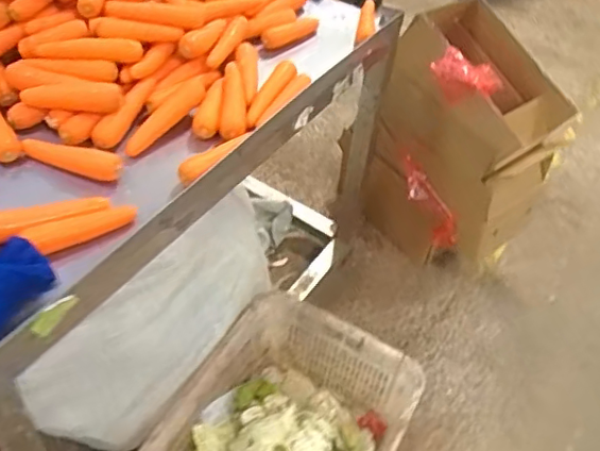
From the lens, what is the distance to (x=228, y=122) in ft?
3.558

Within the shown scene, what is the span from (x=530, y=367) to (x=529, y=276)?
340 mm

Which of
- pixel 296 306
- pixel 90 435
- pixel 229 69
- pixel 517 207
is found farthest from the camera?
pixel 517 207

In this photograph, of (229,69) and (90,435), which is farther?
(90,435)

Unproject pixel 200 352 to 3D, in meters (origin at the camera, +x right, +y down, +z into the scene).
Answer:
(-0.230, 0.283, 1.468)

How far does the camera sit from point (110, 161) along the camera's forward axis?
99.6 centimetres

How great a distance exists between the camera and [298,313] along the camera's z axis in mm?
1595

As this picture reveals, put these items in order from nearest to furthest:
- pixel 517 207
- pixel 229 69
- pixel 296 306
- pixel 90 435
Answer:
pixel 229 69 < pixel 90 435 < pixel 296 306 < pixel 517 207

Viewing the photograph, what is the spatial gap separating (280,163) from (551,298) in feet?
3.409

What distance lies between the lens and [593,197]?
247.4 centimetres

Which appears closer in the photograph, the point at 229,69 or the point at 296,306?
the point at 229,69

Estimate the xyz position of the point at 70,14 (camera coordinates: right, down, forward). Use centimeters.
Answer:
(-43.6, -40.1, 112.5)

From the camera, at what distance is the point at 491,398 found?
5.965ft

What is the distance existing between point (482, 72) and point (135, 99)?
87.1 centimetres

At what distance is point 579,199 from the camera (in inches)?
97.12

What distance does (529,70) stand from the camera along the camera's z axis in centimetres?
174.2

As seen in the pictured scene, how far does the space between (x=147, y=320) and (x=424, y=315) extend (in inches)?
36.85

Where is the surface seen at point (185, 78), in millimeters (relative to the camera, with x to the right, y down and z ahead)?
(-227, -292, 1190)

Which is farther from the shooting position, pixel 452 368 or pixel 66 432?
pixel 452 368

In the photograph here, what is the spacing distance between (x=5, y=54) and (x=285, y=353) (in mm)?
1042

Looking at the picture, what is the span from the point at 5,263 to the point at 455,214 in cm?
129.1

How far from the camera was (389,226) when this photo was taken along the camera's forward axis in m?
2.079

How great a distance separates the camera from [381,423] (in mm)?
1689
